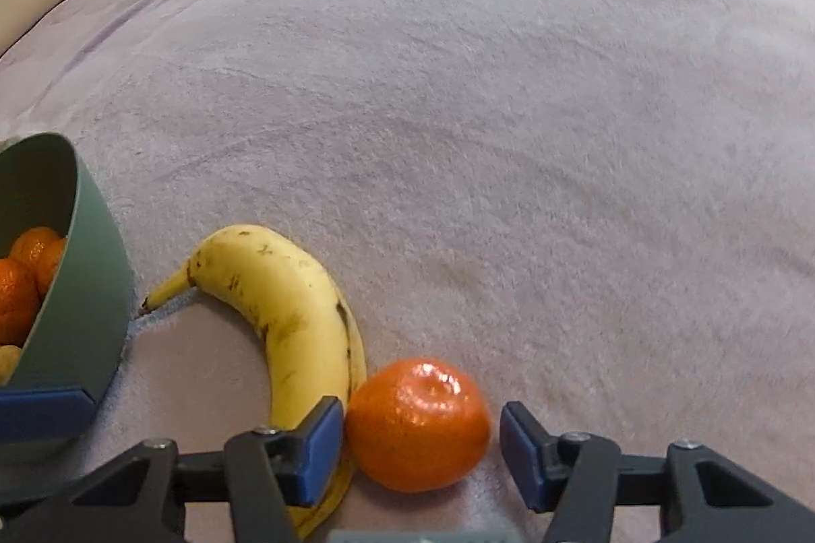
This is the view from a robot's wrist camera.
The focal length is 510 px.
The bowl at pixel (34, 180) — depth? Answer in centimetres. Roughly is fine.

It's 24 centimeters away.

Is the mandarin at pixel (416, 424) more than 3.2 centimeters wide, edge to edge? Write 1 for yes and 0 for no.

1

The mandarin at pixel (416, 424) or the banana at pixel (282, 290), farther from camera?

The banana is further.

